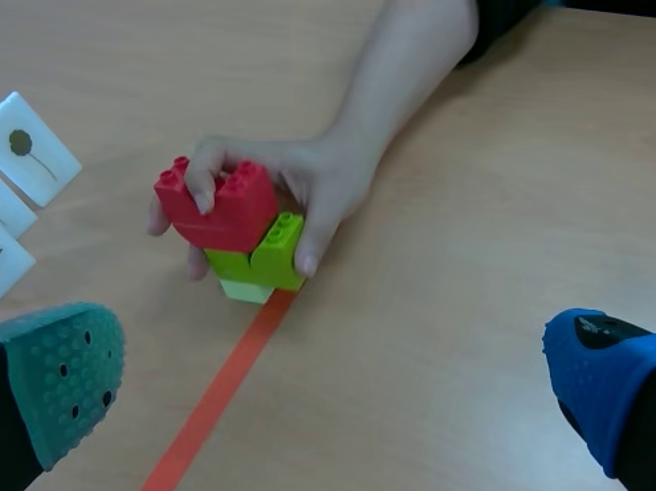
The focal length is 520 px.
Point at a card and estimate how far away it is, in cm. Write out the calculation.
Pixel: (11, 135)
Edge pixels: (4, 171), (48, 127)
Size in the image = √((48 − 4)² + (171 − 127)²) = 62 px
Real size ≈ 5.6 cm
Distance from the camera = focal length × real size / size in the image = 520 × 5.6 / 62 = 47.0 cm
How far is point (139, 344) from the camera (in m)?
0.39
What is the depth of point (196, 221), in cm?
33.0
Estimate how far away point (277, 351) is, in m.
0.38
